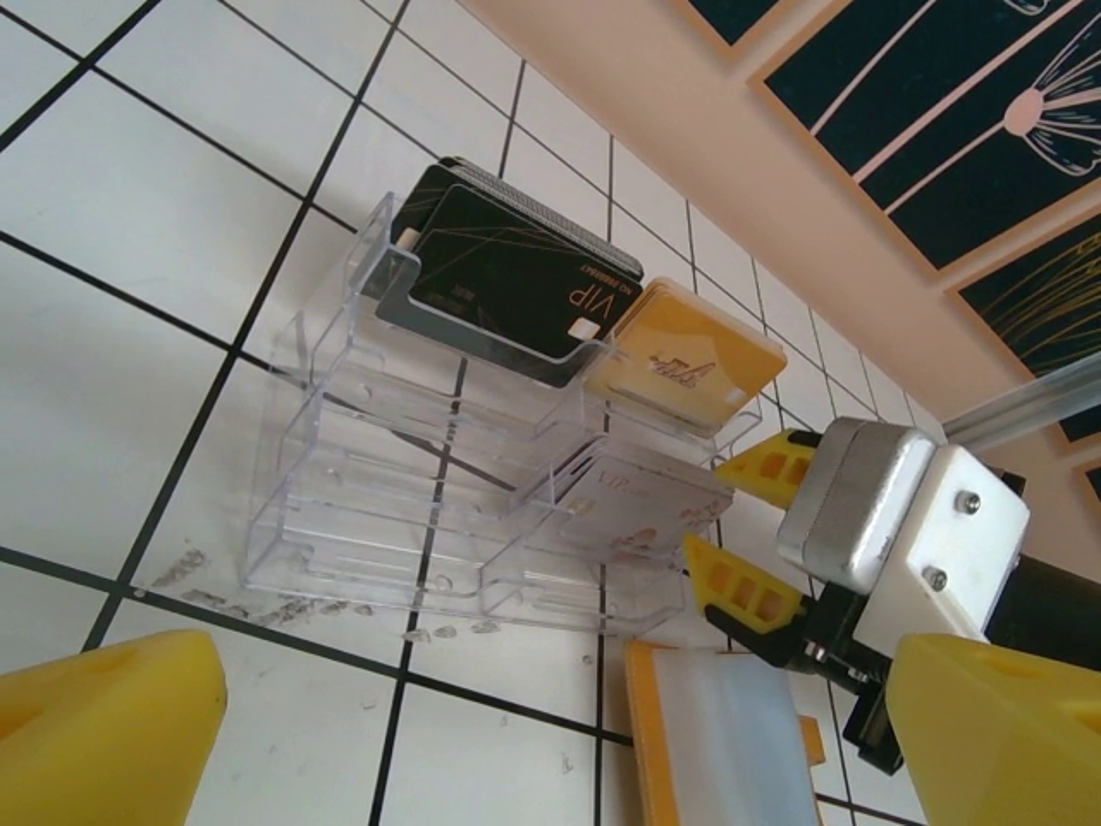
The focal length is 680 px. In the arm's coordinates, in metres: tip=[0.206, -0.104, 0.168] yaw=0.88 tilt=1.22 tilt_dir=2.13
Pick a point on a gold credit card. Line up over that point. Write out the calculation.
Gold credit card: pixel (688, 362)
Spot straight below the gripper: (186, 788)
Error right in the picture ≈ 0.122 m
Error up in the picture ≈ 0.160 m
Picture right, in the arm's axes = (cos(yaw), sin(yaw)) = (cos(0.88), sin(0.88)) = (0.637, 0.771)
Picture up, in the arm's axes = (-sin(yaw), cos(yaw)) = (-0.771, 0.637)
Move = error right * picture right + error up * picture up = 0.122 * (0.637, 0.771) + 0.160 * (-0.771, 0.637) = (-0.046, 0.196) m
Target = tip + move = (0.206, -0.104) + (-0.046, 0.196) = (0.160, 0.092) m
Length of the move = sqrt((-0.046)^2 + 0.196^2) = 0.201 m
Lined up before moving (within 0.02 m)? 0.201 >= 0.02, so no
